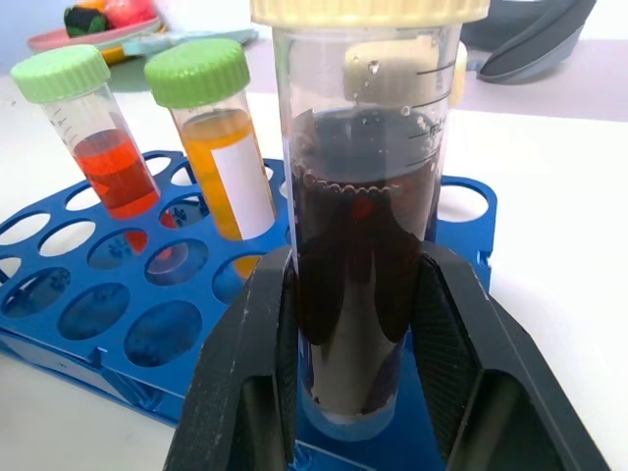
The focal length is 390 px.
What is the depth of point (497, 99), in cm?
33.7
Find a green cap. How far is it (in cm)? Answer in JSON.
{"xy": [201, 73], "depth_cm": 12.9}
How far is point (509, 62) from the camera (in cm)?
35.0
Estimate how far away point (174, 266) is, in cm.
17.1
